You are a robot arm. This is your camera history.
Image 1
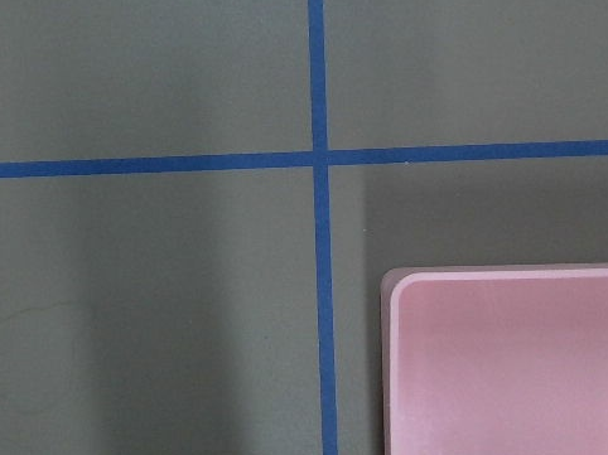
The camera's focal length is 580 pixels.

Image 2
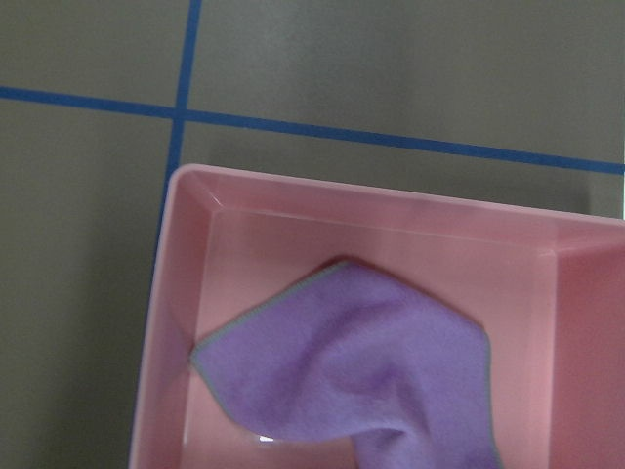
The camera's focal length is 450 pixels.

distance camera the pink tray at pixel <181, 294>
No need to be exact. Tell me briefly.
32cm.
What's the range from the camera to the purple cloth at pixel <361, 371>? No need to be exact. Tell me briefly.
Close to 35cm.
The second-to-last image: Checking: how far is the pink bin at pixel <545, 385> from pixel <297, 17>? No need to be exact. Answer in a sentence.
It's about 29cm.
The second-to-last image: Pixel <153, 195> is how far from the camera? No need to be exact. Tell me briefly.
Around 38cm.
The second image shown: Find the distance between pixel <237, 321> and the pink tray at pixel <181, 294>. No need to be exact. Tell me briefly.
Best guess: 7cm.
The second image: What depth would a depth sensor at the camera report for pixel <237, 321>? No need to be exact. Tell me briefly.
Roughly 37cm.
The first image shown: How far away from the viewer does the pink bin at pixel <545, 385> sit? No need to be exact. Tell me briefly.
Approximately 39cm.
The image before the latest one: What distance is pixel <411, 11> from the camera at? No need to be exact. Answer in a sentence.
It's 38cm away.
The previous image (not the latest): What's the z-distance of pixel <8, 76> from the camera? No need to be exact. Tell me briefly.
Around 38cm.
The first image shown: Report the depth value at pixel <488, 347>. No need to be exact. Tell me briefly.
Around 39cm.
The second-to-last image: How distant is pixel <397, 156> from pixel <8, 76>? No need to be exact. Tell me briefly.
Somewhere around 26cm.
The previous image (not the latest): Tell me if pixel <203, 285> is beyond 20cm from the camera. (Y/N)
Y
